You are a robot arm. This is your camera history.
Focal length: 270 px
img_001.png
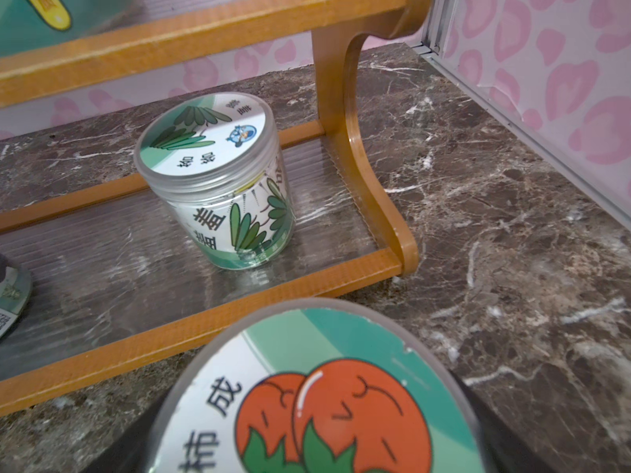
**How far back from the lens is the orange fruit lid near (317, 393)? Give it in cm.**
6.5 cm

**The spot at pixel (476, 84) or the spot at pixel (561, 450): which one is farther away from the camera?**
the spot at pixel (476, 84)

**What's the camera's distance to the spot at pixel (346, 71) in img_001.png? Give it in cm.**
18.7 cm

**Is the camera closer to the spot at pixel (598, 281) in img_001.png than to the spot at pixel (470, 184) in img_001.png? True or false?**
true

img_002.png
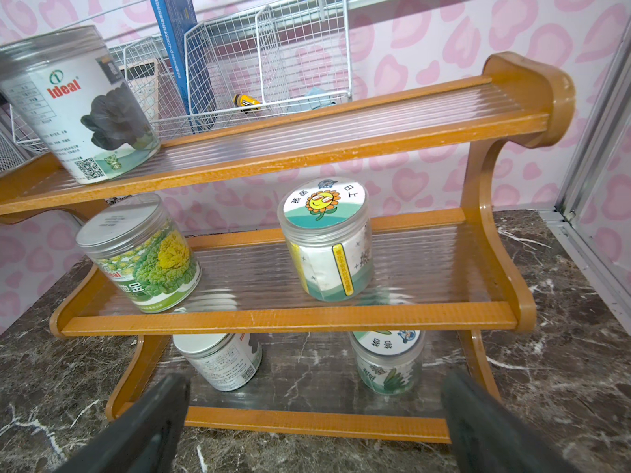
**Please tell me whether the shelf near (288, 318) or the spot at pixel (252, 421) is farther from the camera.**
the spot at pixel (252, 421)

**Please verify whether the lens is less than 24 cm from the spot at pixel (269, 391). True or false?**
false

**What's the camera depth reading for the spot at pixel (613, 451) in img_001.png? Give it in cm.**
14.2 cm

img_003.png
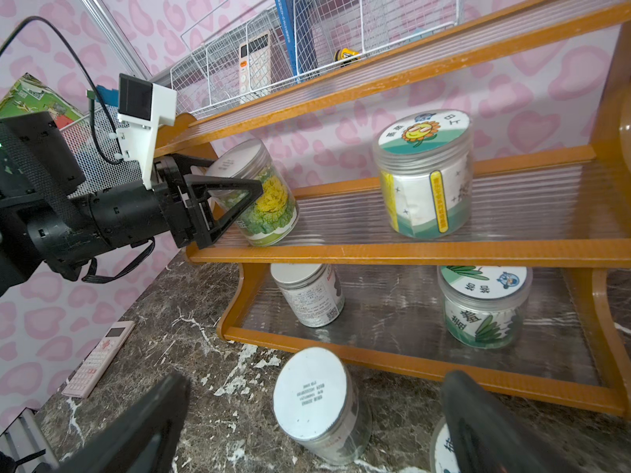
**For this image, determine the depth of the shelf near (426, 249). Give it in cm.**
25.7 cm

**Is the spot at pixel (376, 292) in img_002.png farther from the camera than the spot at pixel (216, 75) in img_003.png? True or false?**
false

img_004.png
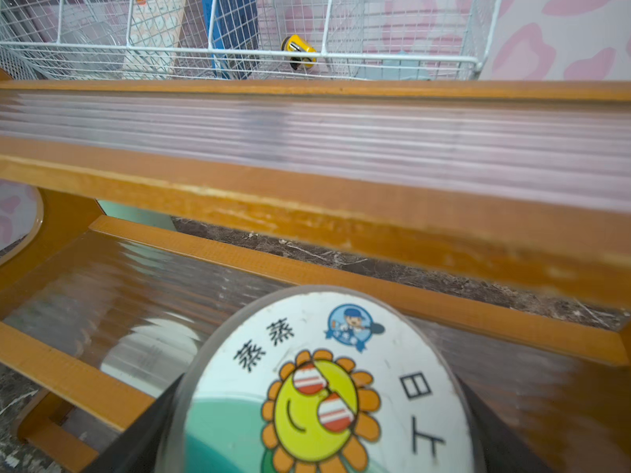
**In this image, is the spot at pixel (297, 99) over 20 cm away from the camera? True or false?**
false

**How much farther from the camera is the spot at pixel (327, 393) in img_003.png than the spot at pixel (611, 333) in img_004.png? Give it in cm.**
9.5 cm

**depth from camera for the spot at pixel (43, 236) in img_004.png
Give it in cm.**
25.4 cm

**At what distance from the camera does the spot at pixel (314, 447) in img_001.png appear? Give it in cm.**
5.8 cm

